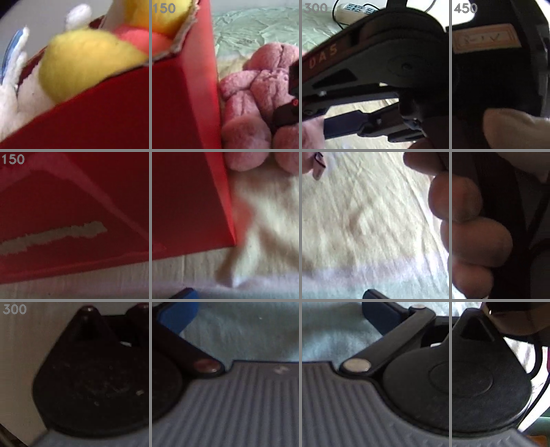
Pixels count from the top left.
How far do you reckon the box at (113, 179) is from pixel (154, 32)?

About 7.2 centimetres, straight-line.

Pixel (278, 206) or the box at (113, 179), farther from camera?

It would be pixel (278, 206).

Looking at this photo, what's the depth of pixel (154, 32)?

I'd estimate 8.1 centimetres.

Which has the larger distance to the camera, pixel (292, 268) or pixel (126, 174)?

Pixel (292, 268) is the farther one.

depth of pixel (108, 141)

That's 6.9 centimetres.

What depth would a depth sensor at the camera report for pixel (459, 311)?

The camera is 14.1 centimetres from pixel (459, 311).

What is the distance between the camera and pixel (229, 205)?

15.6 centimetres or so.

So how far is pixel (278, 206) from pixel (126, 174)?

It's about 11.1 centimetres.

